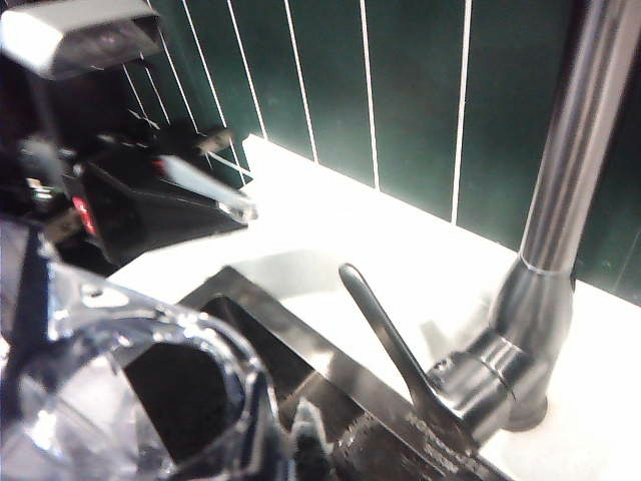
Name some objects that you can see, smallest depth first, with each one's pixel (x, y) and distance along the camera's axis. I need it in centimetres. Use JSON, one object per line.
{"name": "metal kitchen faucet", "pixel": [501, 380], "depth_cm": 23.2}
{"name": "black kitchen sink", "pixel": [375, 433], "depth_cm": 30.9}

